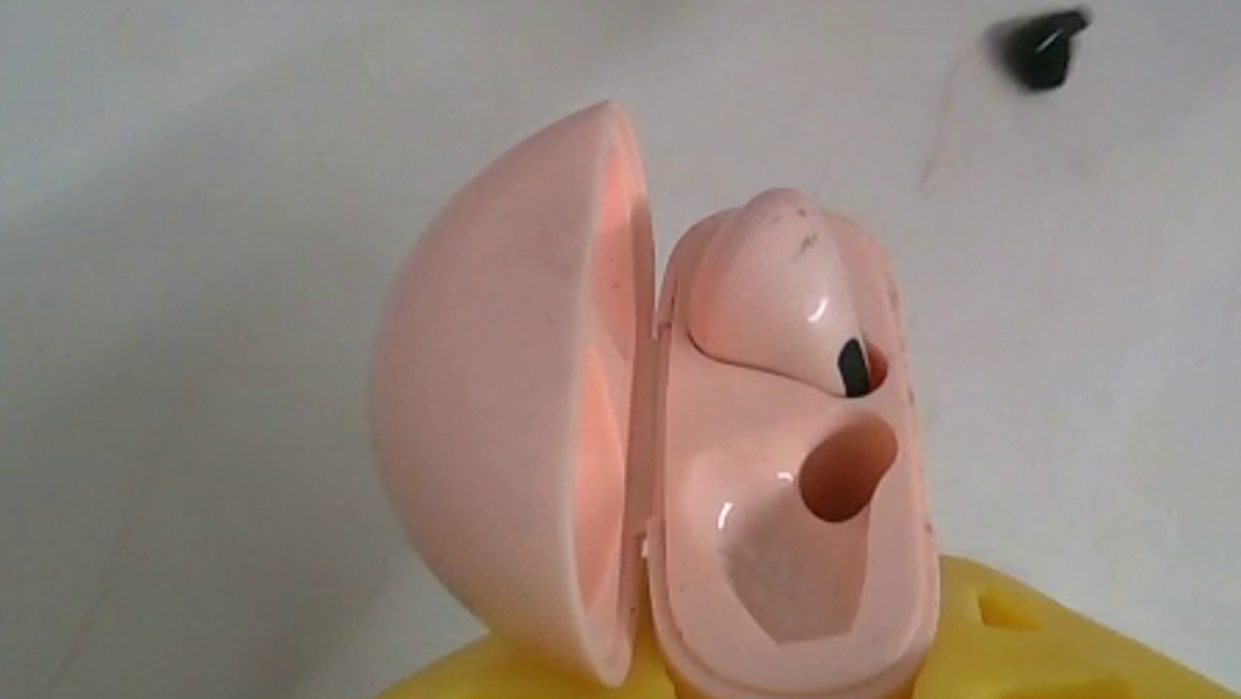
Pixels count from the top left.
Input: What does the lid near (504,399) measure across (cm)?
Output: Best guess: 2.0 cm.
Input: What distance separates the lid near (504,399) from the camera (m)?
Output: Approximately 0.065 m.
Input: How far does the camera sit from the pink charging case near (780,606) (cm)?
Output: It's about 7.4 cm away.
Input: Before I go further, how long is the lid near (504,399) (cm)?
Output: Looks like 3.4 cm.
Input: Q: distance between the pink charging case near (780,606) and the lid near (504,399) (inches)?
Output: It's about 1.0 in.
